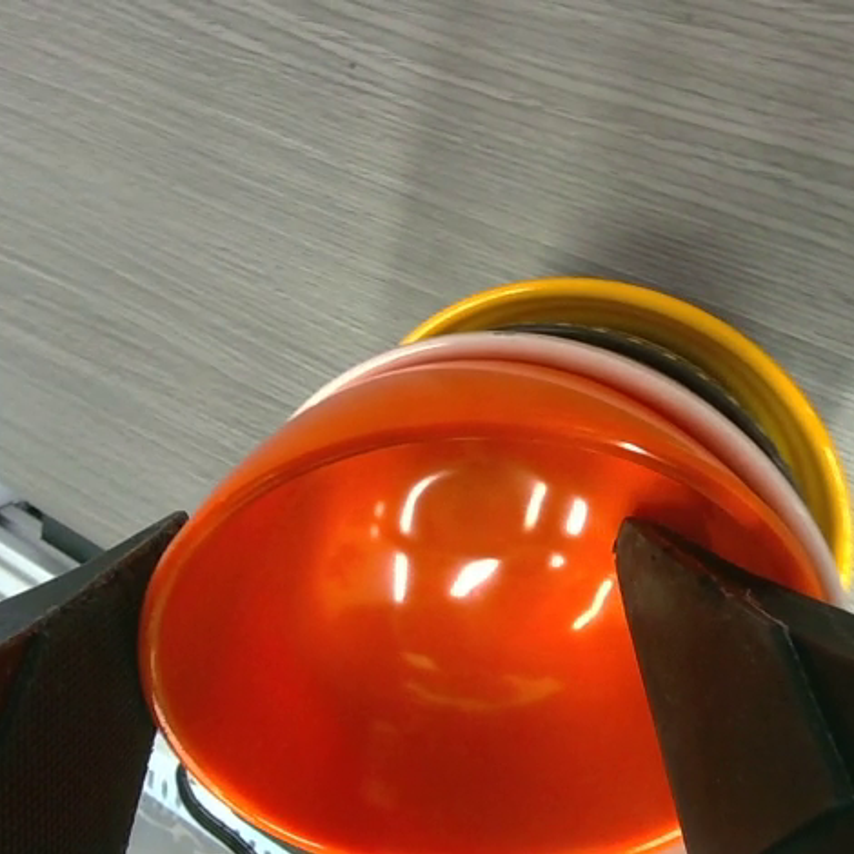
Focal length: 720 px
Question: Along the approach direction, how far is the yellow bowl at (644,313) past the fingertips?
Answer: 4.1 centimetres.

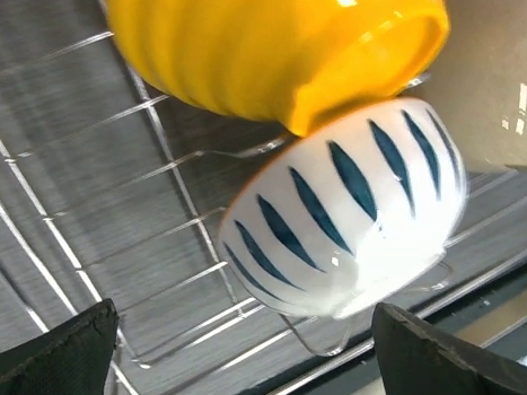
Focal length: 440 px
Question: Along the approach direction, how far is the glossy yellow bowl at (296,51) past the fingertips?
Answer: 3.0 centimetres.

